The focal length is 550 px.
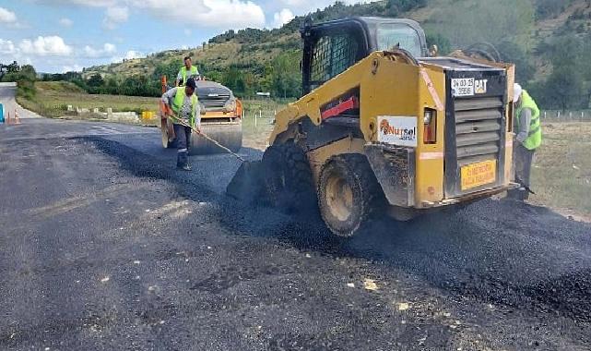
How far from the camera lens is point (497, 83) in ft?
15.9

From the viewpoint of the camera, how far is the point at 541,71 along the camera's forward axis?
1575 inches

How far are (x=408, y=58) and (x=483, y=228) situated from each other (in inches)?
79.2

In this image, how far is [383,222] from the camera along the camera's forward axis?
5.39 metres

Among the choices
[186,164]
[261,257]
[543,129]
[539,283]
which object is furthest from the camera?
[543,129]

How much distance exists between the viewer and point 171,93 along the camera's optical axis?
10594 millimetres

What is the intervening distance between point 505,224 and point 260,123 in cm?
1547

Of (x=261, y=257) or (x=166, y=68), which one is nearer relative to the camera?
(x=261, y=257)

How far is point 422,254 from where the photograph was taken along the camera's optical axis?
15.6 feet

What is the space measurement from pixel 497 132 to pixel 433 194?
3.15 feet

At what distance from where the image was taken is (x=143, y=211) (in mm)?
6469

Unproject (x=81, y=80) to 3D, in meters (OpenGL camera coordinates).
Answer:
(-30.68, 13.56, -79.12)

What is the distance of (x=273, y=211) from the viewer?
20.7 feet

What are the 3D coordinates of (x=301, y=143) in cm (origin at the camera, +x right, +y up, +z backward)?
(7, 35, -605)

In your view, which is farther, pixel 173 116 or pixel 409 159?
pixel 173 116

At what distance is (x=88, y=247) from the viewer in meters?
5.20

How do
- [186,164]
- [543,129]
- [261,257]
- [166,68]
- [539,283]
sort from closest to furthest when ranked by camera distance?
1. [539,283]
2. [261,257]
3. [186,164]
4. [543,129]
5. [166,68]

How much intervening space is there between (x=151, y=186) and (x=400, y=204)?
14.5ft

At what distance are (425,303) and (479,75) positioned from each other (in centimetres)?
208

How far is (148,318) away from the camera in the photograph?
366cm

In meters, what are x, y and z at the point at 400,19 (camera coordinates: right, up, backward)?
(1.12, 1.66, -5.88)

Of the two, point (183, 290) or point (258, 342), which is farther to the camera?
point (183, 290)

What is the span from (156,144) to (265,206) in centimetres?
713
